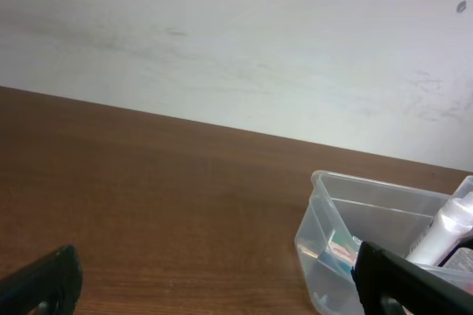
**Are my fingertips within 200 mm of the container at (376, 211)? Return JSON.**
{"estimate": false}

